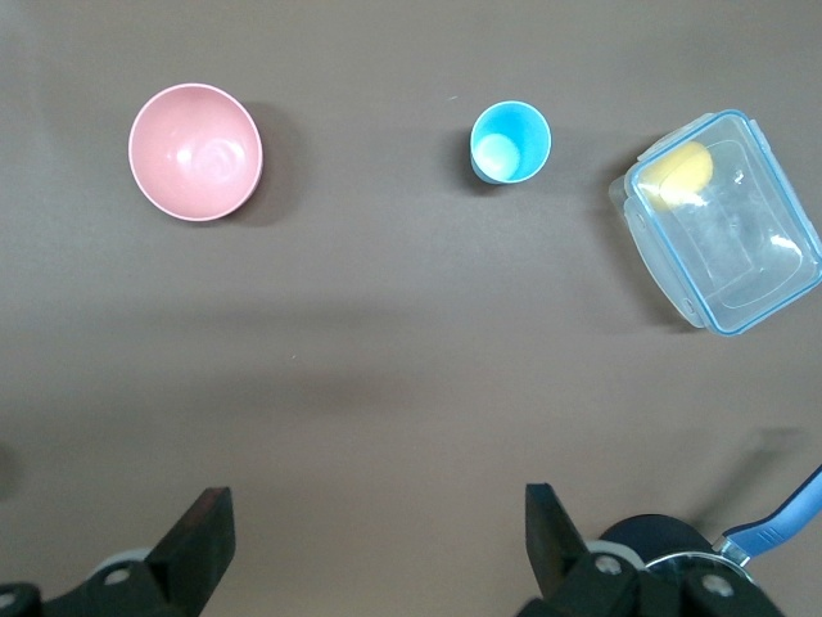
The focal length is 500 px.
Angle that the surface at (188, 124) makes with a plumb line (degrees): 52
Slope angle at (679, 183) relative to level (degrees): 6
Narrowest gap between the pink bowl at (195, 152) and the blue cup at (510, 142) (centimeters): 21.7
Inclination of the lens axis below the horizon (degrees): 84
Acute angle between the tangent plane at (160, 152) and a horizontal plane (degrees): 44
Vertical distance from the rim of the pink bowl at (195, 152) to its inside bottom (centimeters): 3.7
